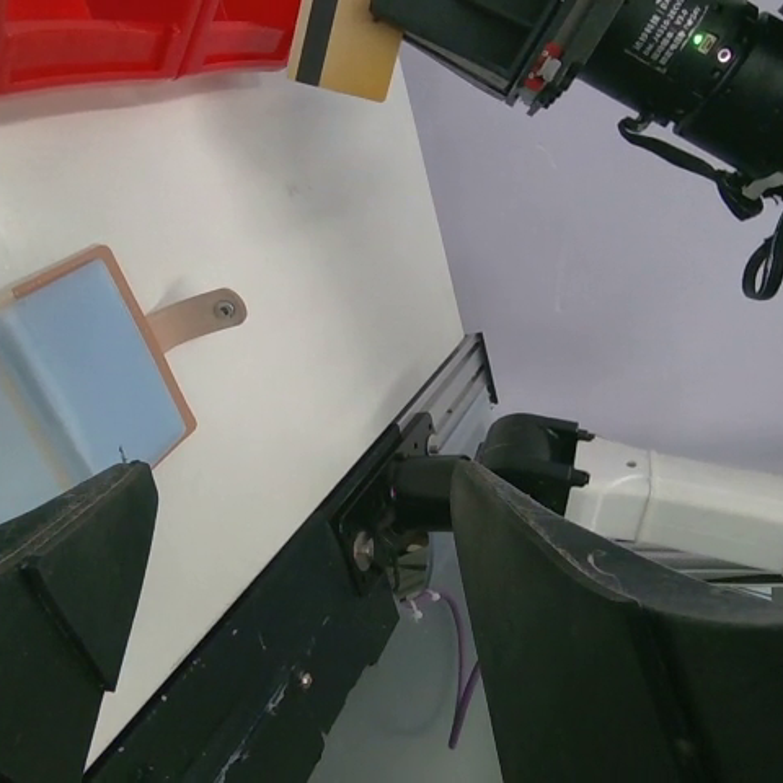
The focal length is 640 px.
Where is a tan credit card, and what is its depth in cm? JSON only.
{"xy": [345, 53], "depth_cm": 31.4}
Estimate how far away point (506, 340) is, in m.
0.76
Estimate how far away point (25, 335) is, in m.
0.26
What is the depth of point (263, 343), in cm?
40.6
